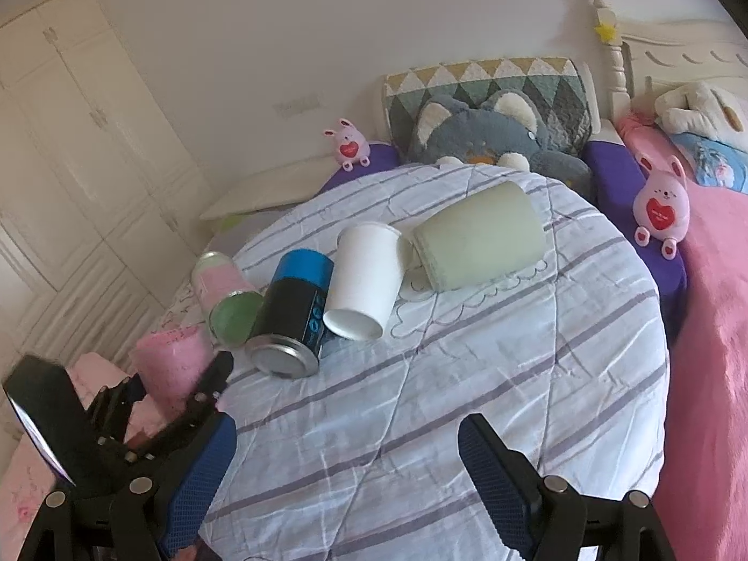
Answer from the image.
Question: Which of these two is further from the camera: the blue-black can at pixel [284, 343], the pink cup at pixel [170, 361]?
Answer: the blue-black can

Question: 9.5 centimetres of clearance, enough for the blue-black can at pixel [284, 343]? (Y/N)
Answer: Y

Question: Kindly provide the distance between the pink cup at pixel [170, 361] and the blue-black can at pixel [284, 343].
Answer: 3.5 inches

